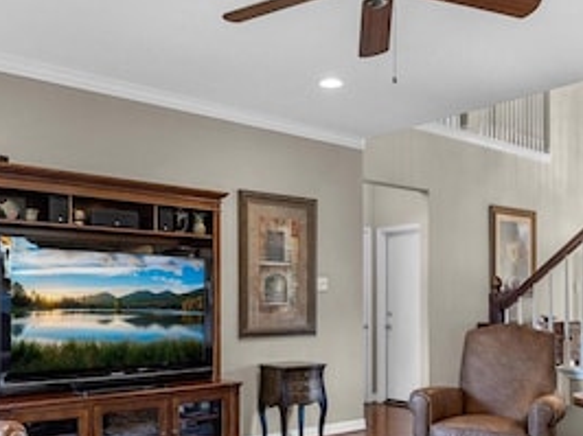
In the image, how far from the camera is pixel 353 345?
5.88 meters

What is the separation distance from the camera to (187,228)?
467cm

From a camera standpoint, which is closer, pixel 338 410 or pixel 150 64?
pixel 150 64

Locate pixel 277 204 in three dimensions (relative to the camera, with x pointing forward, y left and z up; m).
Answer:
(5.44, 0.12, 0.08)

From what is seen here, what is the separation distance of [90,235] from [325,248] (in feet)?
7.29

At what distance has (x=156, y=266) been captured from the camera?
444 cm

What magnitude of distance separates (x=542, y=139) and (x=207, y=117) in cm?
467

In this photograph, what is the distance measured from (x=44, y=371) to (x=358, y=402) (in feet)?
9.79

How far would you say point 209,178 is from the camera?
510 centimetres

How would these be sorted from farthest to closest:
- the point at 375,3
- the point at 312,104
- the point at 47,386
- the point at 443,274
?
the point at 443,274 > the point at 312,104 > the point at 47,386 > the point at 375,3

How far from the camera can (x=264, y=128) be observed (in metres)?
5.46

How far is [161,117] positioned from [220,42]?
1127 mm

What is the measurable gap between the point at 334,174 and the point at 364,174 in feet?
2.02

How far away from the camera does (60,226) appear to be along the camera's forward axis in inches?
159

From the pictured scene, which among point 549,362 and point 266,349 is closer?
point 549,362

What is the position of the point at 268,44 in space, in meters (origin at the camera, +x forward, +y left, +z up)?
(3.97, 0.13, 0.97)

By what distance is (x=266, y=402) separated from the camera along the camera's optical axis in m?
5.01

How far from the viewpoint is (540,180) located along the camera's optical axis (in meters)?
7.93

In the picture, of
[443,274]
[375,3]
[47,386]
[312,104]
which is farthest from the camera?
[443,274]

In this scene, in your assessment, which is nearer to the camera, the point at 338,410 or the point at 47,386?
the point at 47,386

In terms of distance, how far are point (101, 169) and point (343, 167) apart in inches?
87.6

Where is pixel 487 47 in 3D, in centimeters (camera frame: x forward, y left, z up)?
(391, -112, 95)

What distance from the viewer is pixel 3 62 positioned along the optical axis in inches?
167
